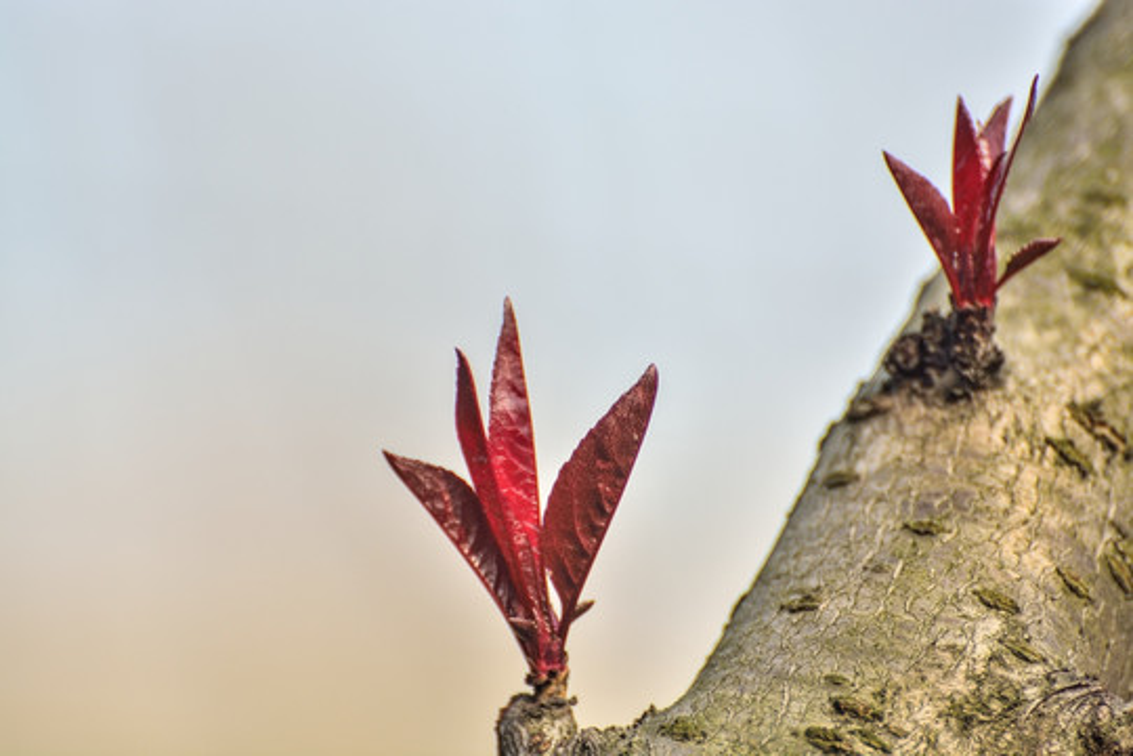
range to the small red sprout seen at [515, 502]: 0.20m
the small red sprout seen at [515, 502] length: 0.04m
